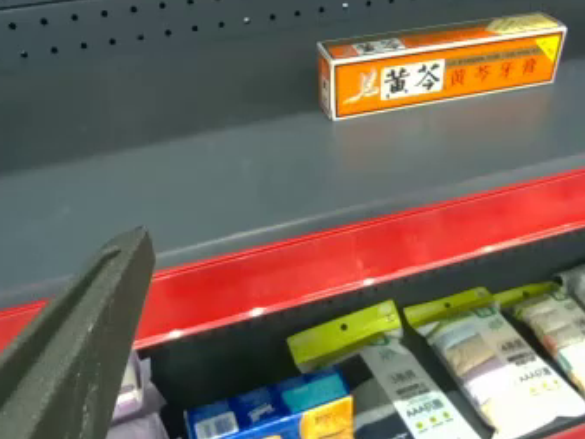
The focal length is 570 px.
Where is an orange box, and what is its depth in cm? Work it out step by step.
Location: (414, 68)
Edge pixels: (437, 26), (448, 99)
Span in pixels = √((448 - 437)² + (99 - 26)²) = 74 px
Real span ≈ 5.4 cm
Distance = focal length × real span / span in pixels = 570 × 5.4 / 74 = 41.6 cm
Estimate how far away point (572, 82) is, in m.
0.459
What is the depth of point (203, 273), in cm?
31.6
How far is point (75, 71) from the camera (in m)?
0.503
